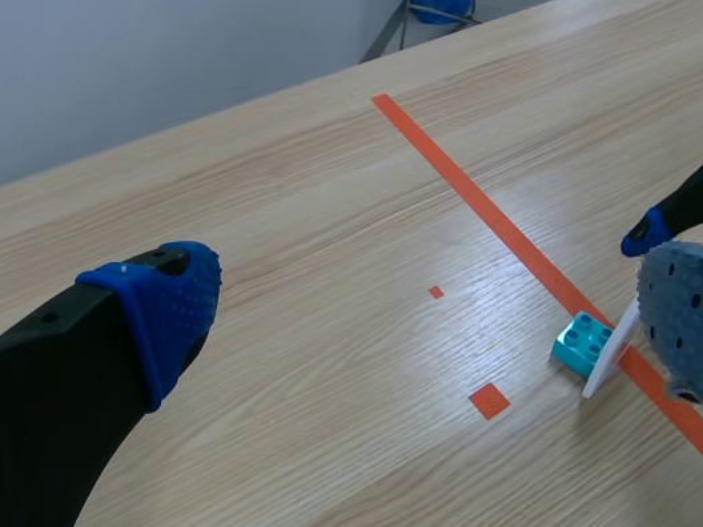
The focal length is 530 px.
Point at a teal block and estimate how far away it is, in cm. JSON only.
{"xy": [578, 346], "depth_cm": 34.6}
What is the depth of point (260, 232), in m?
0.43
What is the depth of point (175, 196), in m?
0.46
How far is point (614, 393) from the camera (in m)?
0.34
